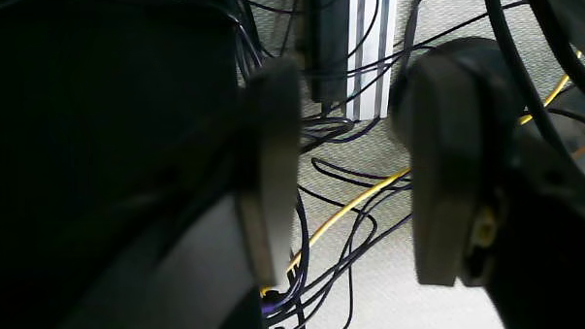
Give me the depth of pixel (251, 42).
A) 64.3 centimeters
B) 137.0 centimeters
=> A
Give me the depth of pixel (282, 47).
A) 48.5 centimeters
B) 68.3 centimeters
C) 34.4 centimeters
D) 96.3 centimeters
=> B
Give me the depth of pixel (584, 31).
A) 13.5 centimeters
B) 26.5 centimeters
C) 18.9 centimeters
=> C
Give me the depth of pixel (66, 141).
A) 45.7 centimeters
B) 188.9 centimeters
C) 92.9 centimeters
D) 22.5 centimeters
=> A
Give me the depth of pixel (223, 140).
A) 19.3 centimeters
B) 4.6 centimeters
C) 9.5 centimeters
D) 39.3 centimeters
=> C
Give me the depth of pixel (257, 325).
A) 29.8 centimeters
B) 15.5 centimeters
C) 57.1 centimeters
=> A
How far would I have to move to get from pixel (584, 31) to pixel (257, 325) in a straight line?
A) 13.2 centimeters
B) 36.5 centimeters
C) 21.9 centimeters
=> C
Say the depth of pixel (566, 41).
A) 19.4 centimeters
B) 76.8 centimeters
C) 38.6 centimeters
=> A
